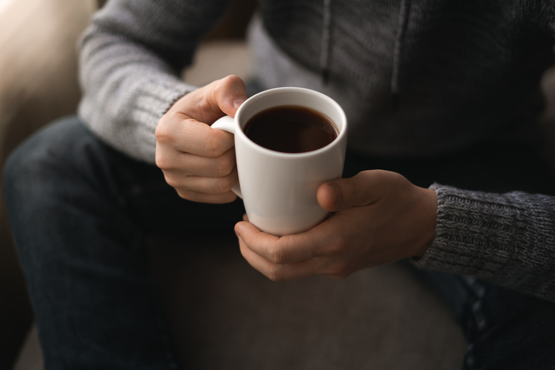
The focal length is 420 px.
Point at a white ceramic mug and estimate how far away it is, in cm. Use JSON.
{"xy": [282, 171], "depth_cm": 30.4}
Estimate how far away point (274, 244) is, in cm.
35.5
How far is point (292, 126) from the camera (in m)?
0.342
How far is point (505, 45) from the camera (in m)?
0.452
